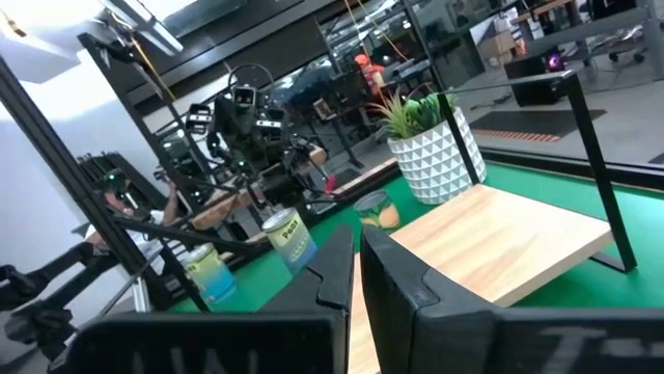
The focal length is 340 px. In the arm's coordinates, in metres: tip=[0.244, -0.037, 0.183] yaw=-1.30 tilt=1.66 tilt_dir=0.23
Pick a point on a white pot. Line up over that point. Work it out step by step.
White pot: at (427, 155)
Where the gripper would land: below the image
Error right in the image: about 0.107 m
Error up in the image: about 0.422 m
Image right, in the arm's axes = (cos(yaw), sin(yaw)) = (cos(-1.30), sin(-1.30)) = (0.267, -0.964)
Image up, in the arm's axes = (-sin(yaw), cos(yaw)) = (0.964, 0.267)
Move = error right * image right + error up * image up = 0.107 * (0.267, -0.964) + 0.422 * (0.964, 0.267) = (0.435, 0.010) m
Target = tip + move = (0.244, -0.037) + (0.435, 0.010) = (0.679, -0.027) m
Distance to move = sqrt(0.435^2 + 0.010^2) = 0.435 m
Lined up before the move (within 0.02 m)? 0.435 >= 0.02, so no
